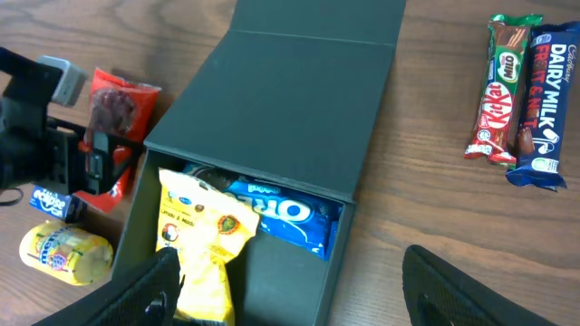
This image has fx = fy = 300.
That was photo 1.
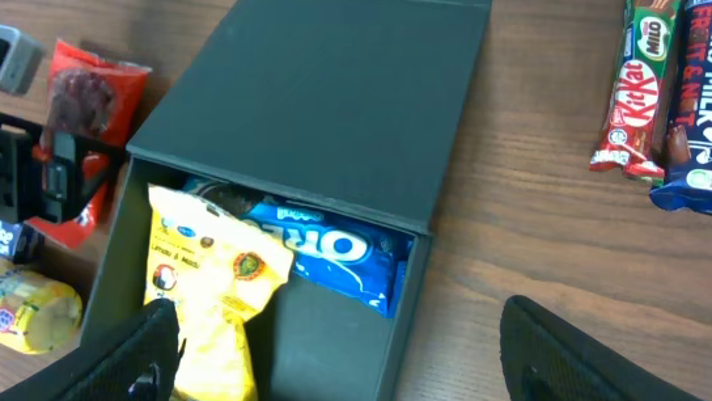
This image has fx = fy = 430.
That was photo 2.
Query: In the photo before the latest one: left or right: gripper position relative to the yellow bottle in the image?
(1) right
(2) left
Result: 1
